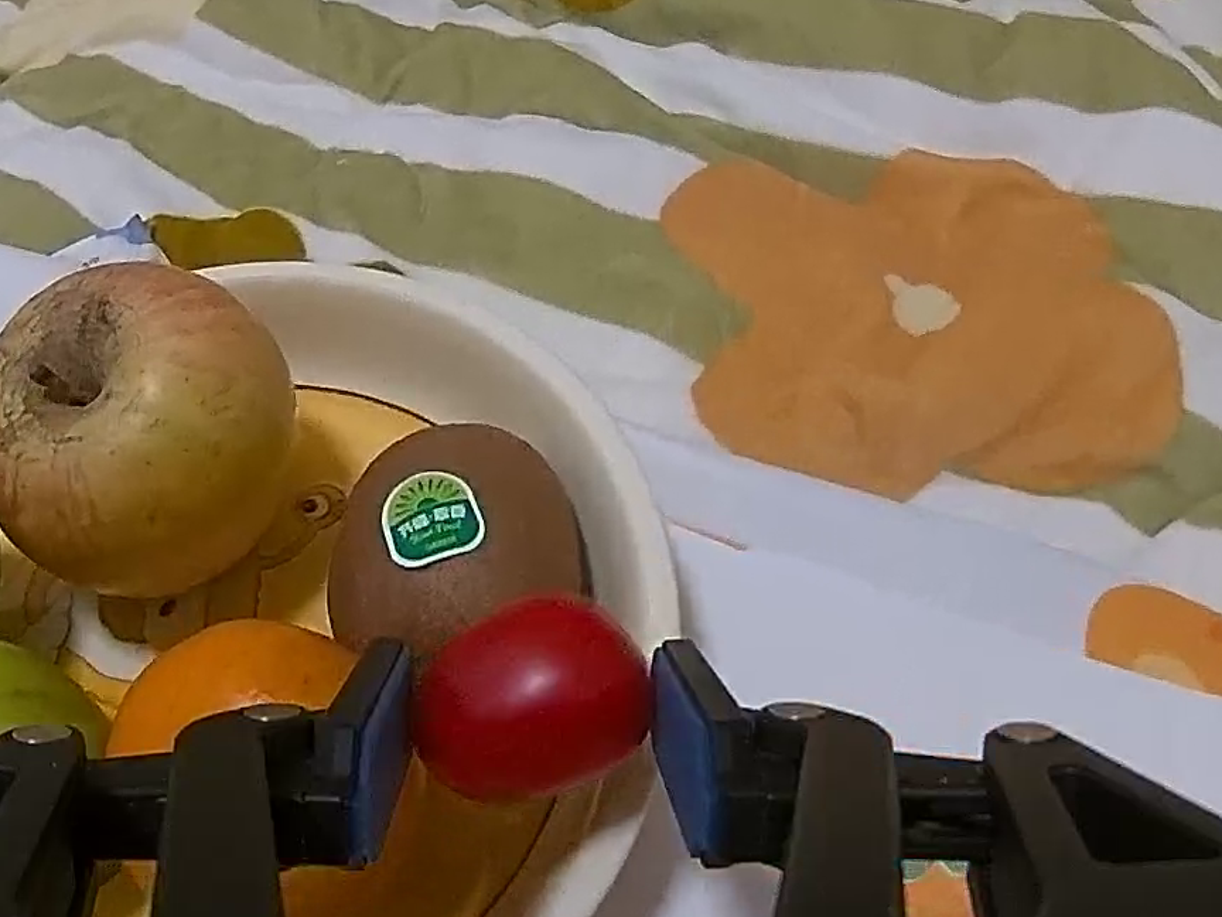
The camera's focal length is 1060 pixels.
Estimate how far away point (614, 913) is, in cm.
18.2
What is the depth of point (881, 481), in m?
0.439
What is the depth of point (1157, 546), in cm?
39.8
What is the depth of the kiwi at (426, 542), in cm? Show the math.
Actual span ≈ 4.8 cm
Edges: (327, 584), (562, 486)
Apparent span = √((562 − 327)² + (584 − 486)²) = 255 px
Depth = focal length × actual span / apparent span = 1060 × 4.8 / 255 = 20.0 cm
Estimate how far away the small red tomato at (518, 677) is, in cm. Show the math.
Actual span ≈ 2.5 cm
Edges: (492, 614), (566, 789)
Apparent span = √((566 − 492)² + (789 − 614)²) = 190 px
Depth = focal length × actual span / apparent span = 1060 × 2.5 / 190 = 13.9 cm
